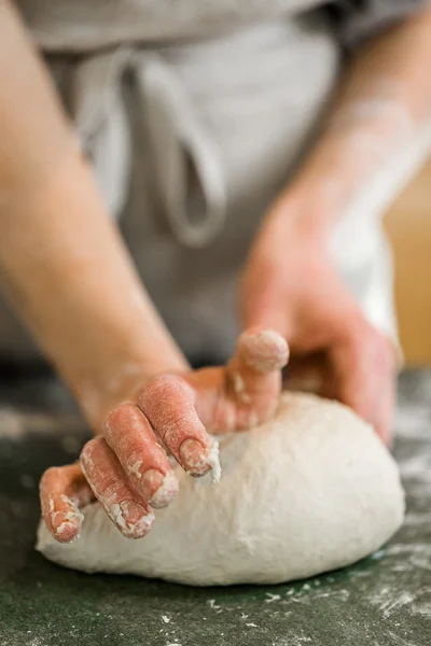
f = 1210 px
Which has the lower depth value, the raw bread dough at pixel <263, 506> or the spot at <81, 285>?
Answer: raw bread dough at pixel <263, 506>
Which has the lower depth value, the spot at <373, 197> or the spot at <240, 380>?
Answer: spot at <240, 380>
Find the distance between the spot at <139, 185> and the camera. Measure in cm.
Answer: 103.1
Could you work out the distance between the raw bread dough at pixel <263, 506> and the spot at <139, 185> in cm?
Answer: 38.5
